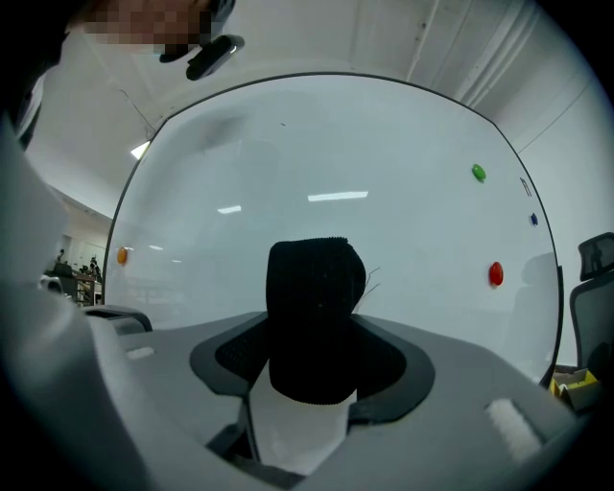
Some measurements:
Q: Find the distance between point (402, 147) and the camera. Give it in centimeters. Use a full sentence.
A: The distance between the lens and point (402, 147) is 15.8 centimeters.
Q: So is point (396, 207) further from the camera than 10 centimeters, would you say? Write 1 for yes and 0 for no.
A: 1
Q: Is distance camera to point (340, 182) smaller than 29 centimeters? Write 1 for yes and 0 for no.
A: 1
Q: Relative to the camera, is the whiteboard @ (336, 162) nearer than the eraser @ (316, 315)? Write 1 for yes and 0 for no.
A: 0
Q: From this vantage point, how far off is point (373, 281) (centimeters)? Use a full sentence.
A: Point (373, 281) sits 11.8 centimeters from the camera.
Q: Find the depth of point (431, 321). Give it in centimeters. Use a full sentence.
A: From where the picture was taken, point (431, 321) is about 10.3 centimeters away.
